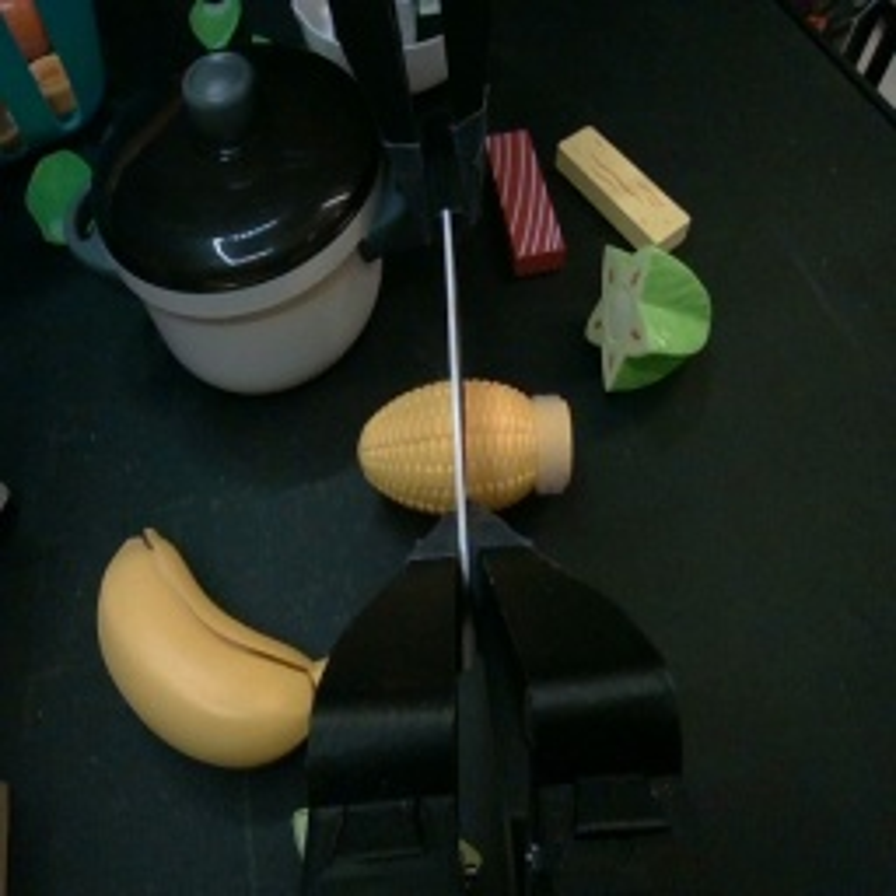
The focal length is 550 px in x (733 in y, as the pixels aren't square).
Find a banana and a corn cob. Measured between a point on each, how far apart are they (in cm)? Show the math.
Banana: at (215, 687), depth ≈ 15.4 cm
Corn cob: at (519, 442), depth ≈ 18.6 cm
Offset in the image plane ≈ 10.4 cm
Depth offset = 18.6 - 15.4 = 3.2 cm
Straight-line distance = sqrt(offset in the image plane^2 + depth offset^2) = sqrt(10.4^2 + 3.2^2) = 10.9 cm
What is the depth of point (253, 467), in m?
0.22
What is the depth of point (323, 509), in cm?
20.9
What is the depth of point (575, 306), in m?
0.25
